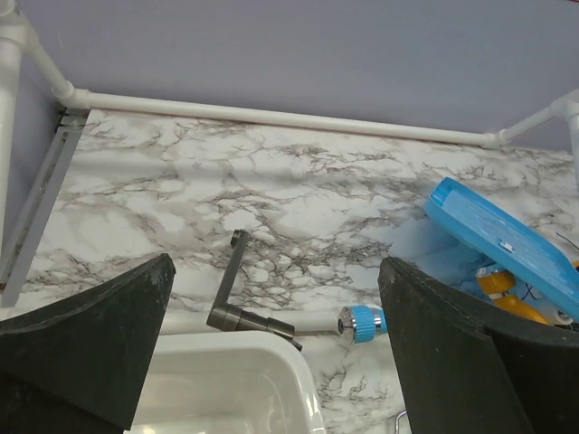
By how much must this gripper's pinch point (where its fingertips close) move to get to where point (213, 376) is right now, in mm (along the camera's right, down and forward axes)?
(-60, 113, 150)

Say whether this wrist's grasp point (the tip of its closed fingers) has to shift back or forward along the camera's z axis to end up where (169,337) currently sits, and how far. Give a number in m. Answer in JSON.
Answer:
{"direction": "forward", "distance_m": 0.103}

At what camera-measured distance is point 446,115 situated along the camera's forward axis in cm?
75.0

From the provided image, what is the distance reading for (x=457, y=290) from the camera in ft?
0.336

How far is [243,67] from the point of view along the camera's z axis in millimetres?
623

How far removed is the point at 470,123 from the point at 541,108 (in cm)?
15.3

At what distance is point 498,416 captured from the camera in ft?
0.223

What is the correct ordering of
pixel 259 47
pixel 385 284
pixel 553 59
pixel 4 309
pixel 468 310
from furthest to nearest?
1. pixel 553 59
2. pixel 259 47
3. pixel 4 309
4. pixel 385 284
5. pixel 468 310

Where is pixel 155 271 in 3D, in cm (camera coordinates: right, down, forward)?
(-5.0, 1.8, 12.9)

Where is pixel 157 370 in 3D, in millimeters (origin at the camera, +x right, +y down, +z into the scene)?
(-102, 113, 266)

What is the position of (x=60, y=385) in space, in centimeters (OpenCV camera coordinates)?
(-5.0, 3.6, 7.6)

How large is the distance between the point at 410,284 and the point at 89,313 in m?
0.090

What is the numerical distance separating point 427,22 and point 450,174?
291 mm

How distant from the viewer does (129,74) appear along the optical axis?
612 mm

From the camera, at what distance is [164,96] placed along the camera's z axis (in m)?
0.652

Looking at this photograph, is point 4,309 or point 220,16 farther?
point 220,16

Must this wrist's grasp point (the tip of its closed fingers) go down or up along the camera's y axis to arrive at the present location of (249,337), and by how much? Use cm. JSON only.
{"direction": "down", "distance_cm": 6.8}

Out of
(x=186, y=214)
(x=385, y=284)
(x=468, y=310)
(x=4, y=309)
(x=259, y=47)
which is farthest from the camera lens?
(x=259, y=47)

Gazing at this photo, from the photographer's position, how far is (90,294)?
0.100 meters

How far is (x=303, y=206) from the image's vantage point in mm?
590

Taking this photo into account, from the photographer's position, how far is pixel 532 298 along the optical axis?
15.46 inches

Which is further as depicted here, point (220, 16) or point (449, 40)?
point (449, 40)

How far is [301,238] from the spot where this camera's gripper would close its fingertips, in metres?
0.404

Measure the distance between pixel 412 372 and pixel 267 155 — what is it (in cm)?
56.8

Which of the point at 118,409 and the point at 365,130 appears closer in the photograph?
the point at 118,409

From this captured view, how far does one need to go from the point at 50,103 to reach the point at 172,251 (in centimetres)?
35.1

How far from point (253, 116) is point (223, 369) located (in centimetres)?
50.8
